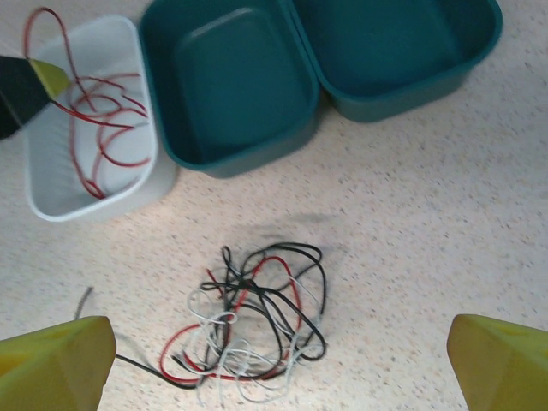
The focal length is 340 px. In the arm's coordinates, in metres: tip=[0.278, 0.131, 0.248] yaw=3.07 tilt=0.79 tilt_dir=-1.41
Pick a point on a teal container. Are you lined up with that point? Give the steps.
Teal container: pixel (387, 57)
Spot straight below the gripper: (338, 318)
Offset right in the picture: about 0.073 m
Offset up in the picture: about 0.273 m
Picture right, in the arm's axes = (cos(yaw), sin(yaw)) = (cos(3.07), sin(3.07)) = (-0.997, 0.072)
Picture up, in the arm's axes = (-sin(yaw), cos(yaw)) = (-0.072, -0.997)
Move = offset right * picture right + offset up * picture up = 0.073 * (-0.997, 0.072) + 0.273 * (-0.072, -0.997) = (-0.092, -0.267) m
New position = tip + move = (0.278, 0.131) + (-0.092, -0.267) = (0.186, -0.136) m
Length of the move = sqrt((-0.092)^2 + (-0.267)^2) = 0.282 m
Lined up (within 0.02 m)? 0.282 >= 0.02, so no
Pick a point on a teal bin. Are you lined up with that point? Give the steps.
Teal bin: pixel (235, 66)
Spot straight below the gripper: (338, 318)
Offset right in the picture: about -0.107 m
Offset up in the picture: about 0.298 m
Picture right, in the arm's axes = (cos(yaw), sin(yaw)) = (cos(3.07), sin(3.07)) = (-0.997, 0.072)
Picture up, in the arm's axes = (-sin(yaw), cos(yaw)) = (-0.072, -0.997)
Move = offset right * picture right + offset up * picture up = -0.107 * (-0.997, 0.072) + 0.298 * (-0.072, -0.997) = (0.085, -0.305) m
New position = tip + move = (0.278, 0.131) + (0.085, -0.305) = (0.363, -0.174) m
Length of the move = sqrt(0.085^2 + (-0.305)^2) = 0.317 m
Lined up (within 0.02 m)? 0.317 >= 0.02, so no
